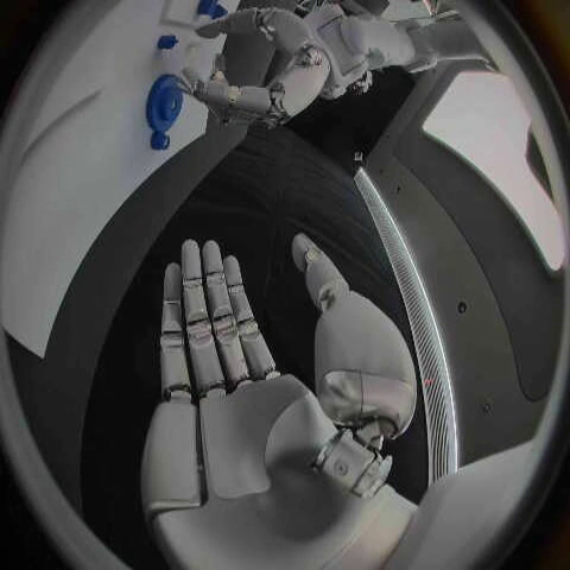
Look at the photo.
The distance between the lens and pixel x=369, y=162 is 8.4 feet.
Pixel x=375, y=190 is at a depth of 7.5 feet.
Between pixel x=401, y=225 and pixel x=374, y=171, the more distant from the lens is pixel x=374, y=171.
